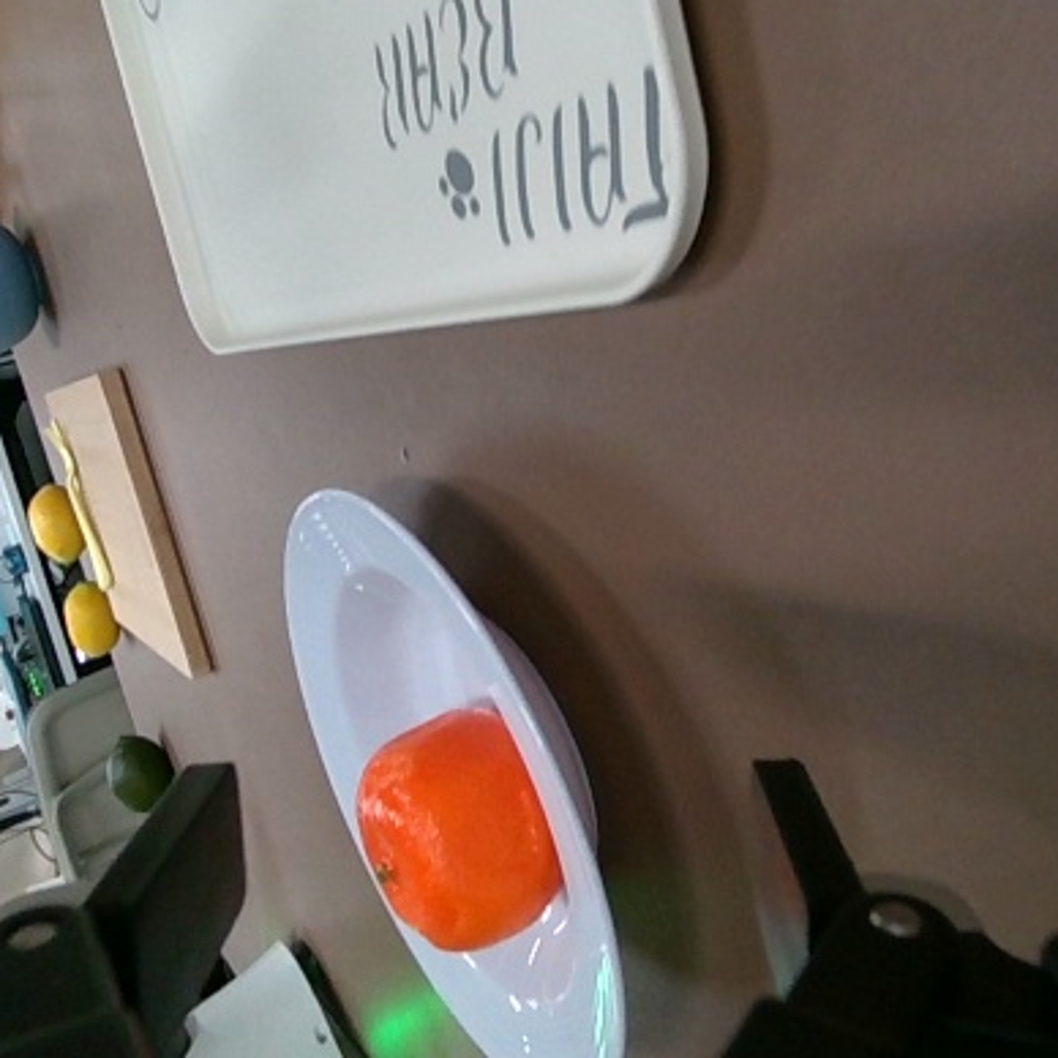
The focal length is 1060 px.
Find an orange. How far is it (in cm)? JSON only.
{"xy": [454, 824], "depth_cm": 32.1}
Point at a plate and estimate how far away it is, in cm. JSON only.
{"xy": [391, 650], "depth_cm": 40.9}
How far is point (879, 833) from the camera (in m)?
0.23
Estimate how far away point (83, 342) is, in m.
0.87
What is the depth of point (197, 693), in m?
0.88
